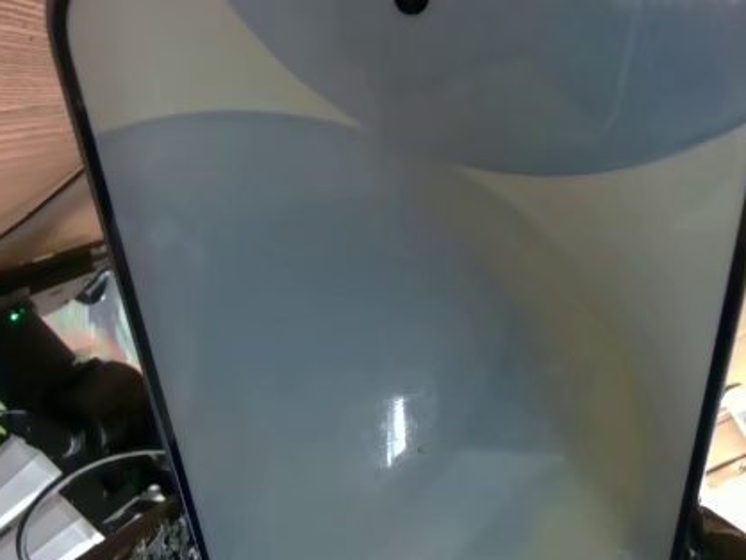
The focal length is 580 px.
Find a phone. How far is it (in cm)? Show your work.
Position in the image: (429, 188)
Edges: (131, 321), (736, 321)
Apparent size = 736 - 131 = 605 px
True size ≈ 7.7 cm
Distance = focal length * true size / apparent size = 580 * 7.7 / 605 = 7.4 cm
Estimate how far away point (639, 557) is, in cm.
8.5
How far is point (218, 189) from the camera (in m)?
0.068
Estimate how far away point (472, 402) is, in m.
0.079
